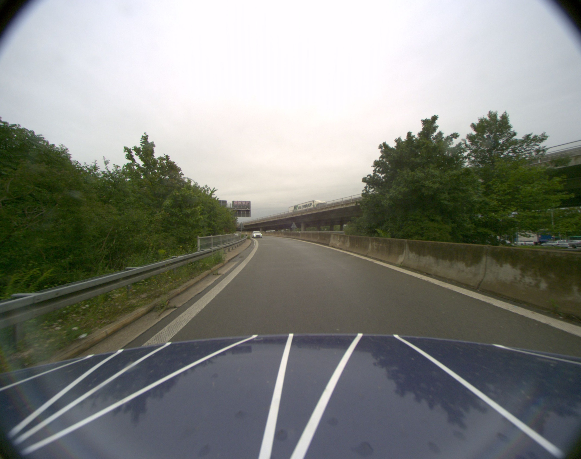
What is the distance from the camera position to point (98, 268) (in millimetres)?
6422

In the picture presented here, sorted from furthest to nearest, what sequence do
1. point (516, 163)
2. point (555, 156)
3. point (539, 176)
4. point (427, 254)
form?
point (555, 156) → point (516, 163) → point (539, 176) → point (427, 254)

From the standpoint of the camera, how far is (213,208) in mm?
27227

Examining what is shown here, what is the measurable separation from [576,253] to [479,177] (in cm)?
3290

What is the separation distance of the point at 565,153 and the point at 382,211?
56.0ft

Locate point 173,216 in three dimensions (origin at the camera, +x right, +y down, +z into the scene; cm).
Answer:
(-751, -95, 1300)

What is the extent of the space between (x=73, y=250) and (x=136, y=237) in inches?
74.0

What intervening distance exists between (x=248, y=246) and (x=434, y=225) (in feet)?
49.3

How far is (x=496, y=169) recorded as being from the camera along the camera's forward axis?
11233 millimetres

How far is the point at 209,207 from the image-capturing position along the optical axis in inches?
1037

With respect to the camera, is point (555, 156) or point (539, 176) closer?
point (539, 176)

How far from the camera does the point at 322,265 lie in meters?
9.52

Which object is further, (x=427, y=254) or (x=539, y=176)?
(x=539, y=176)

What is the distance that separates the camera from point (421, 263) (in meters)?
6.61

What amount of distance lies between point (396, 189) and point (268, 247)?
11856 mm

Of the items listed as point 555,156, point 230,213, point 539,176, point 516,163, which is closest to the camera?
point 539,176

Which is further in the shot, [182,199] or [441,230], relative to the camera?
[182,199]

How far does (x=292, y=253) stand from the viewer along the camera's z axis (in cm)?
1384

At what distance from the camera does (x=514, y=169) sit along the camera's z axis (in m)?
10.9

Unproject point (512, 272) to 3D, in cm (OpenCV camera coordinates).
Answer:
(431, 80, 397)

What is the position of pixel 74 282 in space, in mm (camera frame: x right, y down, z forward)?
(-5732, 1340, 5386)

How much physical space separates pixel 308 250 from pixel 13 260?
46.9ft

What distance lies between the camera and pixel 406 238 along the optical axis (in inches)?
406
